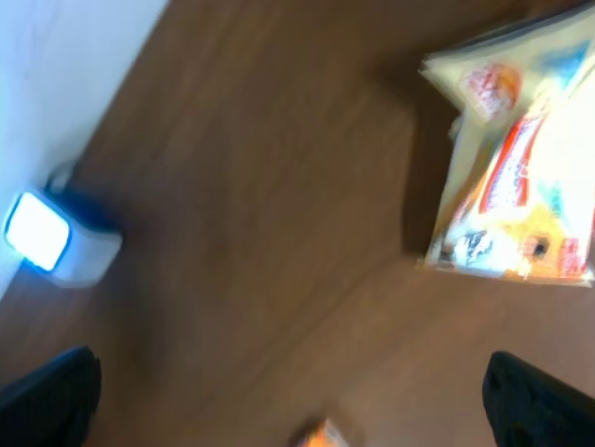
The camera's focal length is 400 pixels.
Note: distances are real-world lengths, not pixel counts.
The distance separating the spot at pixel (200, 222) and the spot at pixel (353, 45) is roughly 26.7 centimeters.
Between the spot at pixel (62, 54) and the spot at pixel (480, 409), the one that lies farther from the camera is the spot at pixel (62, 54).
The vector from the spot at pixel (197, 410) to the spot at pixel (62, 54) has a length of 46.0 centimeters.
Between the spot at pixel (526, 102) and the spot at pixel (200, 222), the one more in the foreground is the spot at pixel (526, 102).
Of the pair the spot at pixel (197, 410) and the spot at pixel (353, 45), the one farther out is the spot at pixel (197, 410).
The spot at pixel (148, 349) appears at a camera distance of 54.1 centimeters.
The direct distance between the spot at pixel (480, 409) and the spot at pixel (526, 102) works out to 27.6 centimeters.
